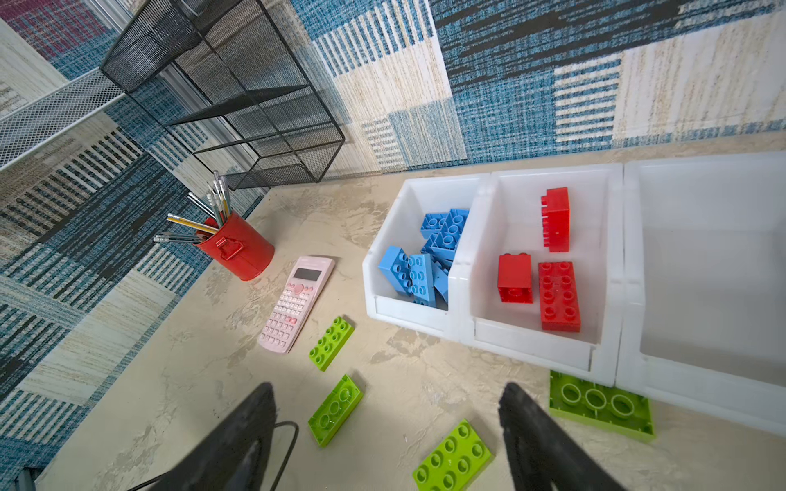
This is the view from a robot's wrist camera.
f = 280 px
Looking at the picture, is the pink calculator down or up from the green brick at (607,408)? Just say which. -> Up.
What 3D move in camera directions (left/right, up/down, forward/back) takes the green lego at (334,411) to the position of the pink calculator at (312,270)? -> 6.8 cm left, 13.5 cm up, 15.7 cm forward.
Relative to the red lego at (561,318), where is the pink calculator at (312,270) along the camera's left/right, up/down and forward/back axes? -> 28.9 cm left, 2.1 cm up, 21.3 cm forward.
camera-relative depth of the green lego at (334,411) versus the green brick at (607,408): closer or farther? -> Farther.
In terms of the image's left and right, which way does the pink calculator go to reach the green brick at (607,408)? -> Right.
